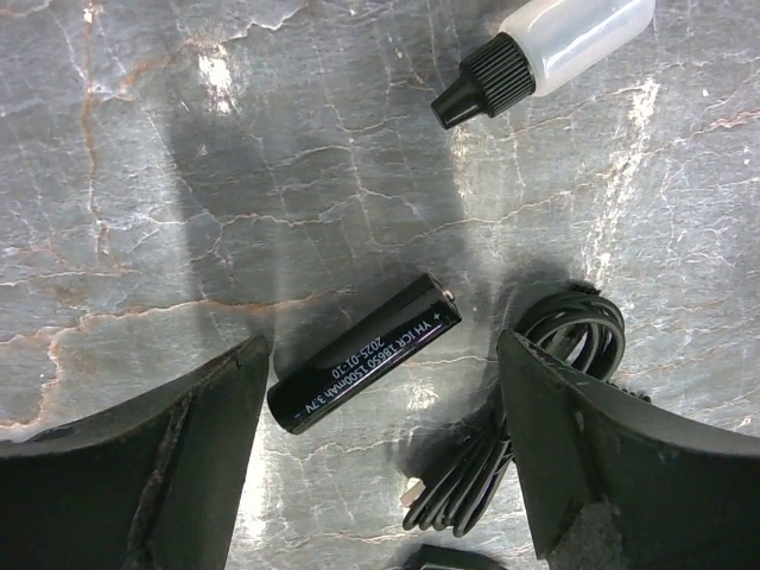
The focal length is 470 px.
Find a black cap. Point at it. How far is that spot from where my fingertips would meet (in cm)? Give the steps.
Where the fingertips would meet: at (381, 344), depth ≈ 14.9 cm
Black cap: at (494, 80), depth ≈ 10.8 cm
Ahead = object depth − fingertip depth = 10.8 − 14.9 = -4.1 cm
Right of the fingertips ≈ 2.7 cm
Down from the fingertips ≈ -6.7 cm
Total distance = √(ahead² + right² + down²) = √((-4.1)² + 2.7² + (-6.7)²) = 8.3 cm
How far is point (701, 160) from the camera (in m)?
0.143
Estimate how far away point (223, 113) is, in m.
0.119
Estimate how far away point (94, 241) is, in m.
0.129
